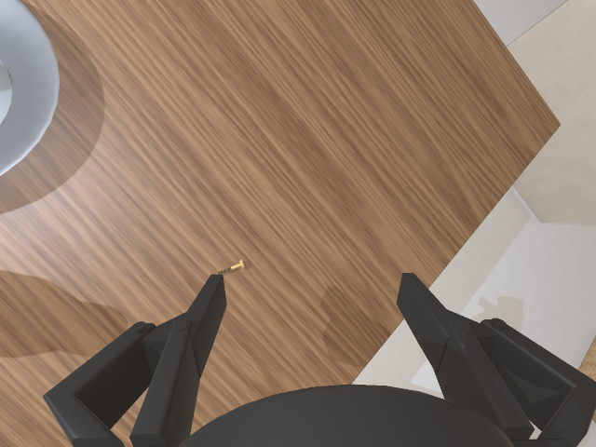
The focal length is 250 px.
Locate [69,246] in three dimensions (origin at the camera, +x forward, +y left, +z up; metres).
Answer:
(0.183, 0.168, -0.017)

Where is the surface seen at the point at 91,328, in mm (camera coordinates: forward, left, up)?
(181, 150, -76)

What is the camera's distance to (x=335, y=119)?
25.2 cm

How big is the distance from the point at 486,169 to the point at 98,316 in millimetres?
409

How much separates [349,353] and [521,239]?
1424 millimetres

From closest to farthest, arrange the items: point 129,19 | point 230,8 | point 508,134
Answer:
point 129,19 → point 230,8 → point 508,134

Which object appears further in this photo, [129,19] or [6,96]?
[129,19]

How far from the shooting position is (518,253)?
3.903 ft

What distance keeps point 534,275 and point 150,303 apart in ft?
5.305

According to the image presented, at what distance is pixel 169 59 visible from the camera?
21.6 centimetres

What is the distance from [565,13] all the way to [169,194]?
124.3 centimetres

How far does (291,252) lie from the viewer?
22.5 cm

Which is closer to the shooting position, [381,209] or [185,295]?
[185,295]

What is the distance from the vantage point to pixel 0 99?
0.586ft

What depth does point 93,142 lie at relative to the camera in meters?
0.194

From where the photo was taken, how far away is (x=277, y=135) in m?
0.234

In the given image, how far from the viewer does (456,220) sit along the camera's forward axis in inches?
10.89
